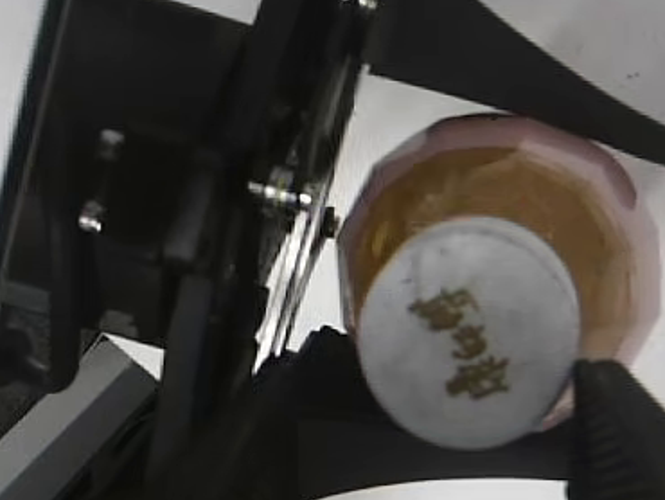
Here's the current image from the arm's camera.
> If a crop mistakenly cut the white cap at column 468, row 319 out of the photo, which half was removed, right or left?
Right
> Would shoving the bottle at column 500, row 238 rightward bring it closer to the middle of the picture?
No
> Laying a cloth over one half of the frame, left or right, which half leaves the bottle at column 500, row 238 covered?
Right
